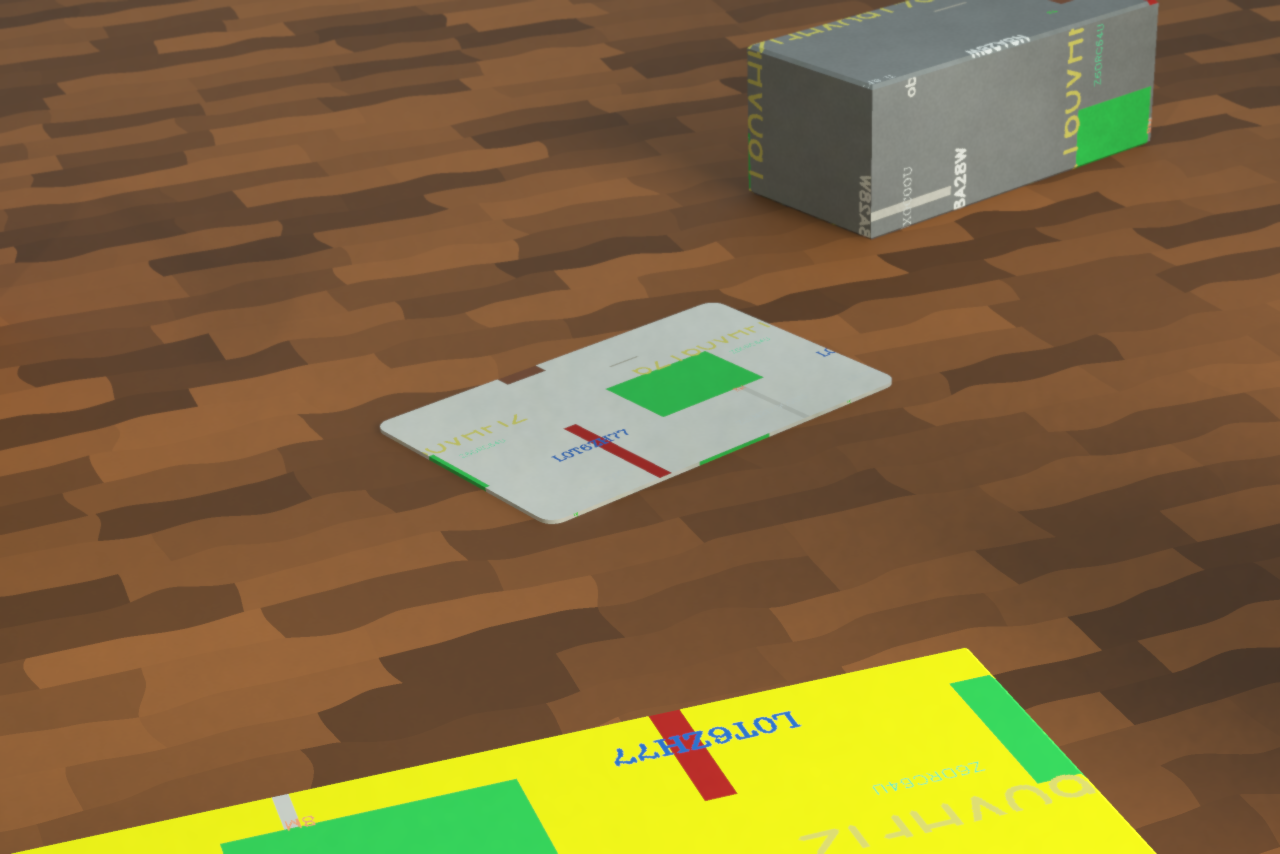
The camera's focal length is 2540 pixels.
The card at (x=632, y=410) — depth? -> The card at (x=632, y=410) sits about 19.0in away.
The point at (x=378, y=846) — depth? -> The point at (x=378, y=846) sits about 10.1in away.
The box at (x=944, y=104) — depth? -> The box at (x=944, y=104) sits about 22.0in away.
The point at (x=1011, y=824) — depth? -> The point at (x=1011, y=824) sits about 10.1in away.
